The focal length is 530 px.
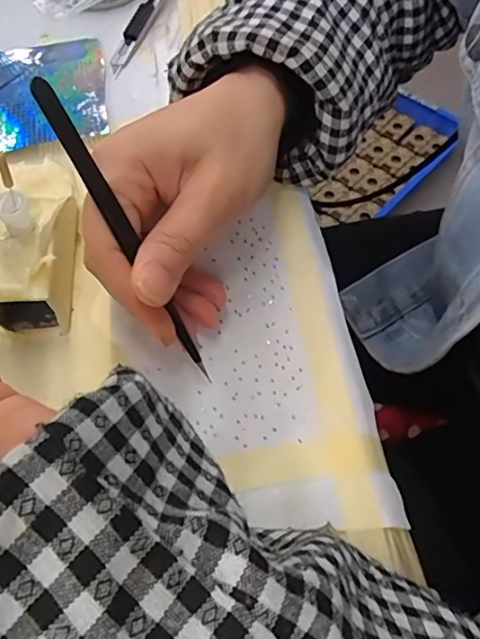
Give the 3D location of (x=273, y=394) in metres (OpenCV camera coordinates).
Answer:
(0.015, 0.033, 0.232)

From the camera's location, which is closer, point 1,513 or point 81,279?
point 1,513

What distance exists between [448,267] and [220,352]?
15.0 cm

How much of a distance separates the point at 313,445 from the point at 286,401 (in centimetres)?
2.2

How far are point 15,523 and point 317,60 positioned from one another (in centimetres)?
21.7

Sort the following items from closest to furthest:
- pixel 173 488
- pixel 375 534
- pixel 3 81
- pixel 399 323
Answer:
pixel 173 488 → pixel 375 534 → pixel 3 81 → pixel 399 323

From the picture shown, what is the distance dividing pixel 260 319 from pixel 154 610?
0.164m

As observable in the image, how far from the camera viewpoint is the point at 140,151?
8.13 inches

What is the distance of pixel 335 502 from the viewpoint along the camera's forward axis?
0.210m

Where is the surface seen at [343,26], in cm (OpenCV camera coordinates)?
(5.2, -14.6, 26.3)

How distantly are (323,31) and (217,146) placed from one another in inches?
3.42

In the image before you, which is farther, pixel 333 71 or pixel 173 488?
pixel 333 71

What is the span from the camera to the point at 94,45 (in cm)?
35.9

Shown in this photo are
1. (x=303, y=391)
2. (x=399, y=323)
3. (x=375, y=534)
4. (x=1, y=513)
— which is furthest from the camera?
(x=399, y=323)

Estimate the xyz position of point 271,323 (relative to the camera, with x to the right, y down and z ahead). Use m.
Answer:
(0.015, 0.002, 0.250)

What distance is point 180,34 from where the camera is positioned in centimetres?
35.9

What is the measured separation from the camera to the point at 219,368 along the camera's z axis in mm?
238

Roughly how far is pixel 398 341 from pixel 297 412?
228 mm

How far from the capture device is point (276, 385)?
23.4cm

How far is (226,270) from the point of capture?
265mm

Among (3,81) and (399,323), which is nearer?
(3,81)

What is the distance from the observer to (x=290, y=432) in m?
0.225

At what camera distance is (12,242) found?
0.775 ft
